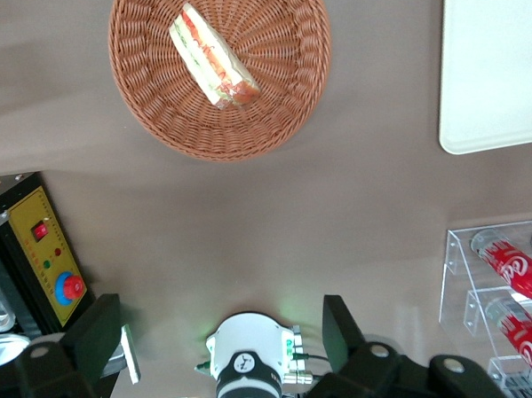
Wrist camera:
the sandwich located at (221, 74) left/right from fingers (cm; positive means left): +2.1
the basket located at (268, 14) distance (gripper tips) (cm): 43.4
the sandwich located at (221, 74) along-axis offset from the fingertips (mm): 276
